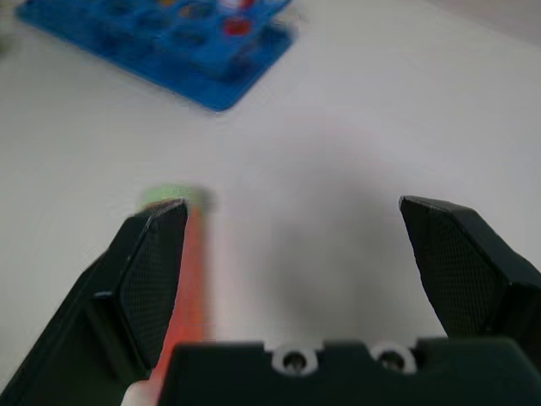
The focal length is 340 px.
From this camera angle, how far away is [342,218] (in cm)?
21.1

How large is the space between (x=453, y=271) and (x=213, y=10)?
261mm

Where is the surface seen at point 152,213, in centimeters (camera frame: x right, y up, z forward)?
(-2.8, -0.3, 7.9)

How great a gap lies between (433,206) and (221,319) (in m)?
0.133

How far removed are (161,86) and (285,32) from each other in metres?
0.129

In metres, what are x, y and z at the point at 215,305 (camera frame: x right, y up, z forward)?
(-0.030, -0.057, 0.186)

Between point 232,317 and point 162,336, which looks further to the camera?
point 232,317

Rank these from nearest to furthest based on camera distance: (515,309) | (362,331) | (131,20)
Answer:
(515,309) → (362,331) → (131,20)

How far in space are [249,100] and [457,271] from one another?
228mm

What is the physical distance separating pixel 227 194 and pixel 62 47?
0.221 metres

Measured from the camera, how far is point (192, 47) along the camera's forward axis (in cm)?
23.8

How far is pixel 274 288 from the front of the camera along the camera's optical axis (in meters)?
0.191

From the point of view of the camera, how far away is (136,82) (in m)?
0.279

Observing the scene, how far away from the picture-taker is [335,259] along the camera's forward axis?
0.196 meters

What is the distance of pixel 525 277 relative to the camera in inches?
2.38

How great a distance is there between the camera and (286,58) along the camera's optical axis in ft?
0.987

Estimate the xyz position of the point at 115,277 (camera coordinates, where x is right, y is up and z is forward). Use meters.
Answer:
(-0.029, -0.014, 0.062)

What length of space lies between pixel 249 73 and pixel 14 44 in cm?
21.7

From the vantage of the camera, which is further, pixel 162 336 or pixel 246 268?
pixel 246 268

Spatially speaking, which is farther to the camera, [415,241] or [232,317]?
[232,317]

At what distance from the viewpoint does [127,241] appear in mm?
70

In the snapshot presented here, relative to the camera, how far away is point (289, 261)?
19.9 centimetres

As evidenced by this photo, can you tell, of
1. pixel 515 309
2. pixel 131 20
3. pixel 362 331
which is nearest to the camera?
pixel 515 309
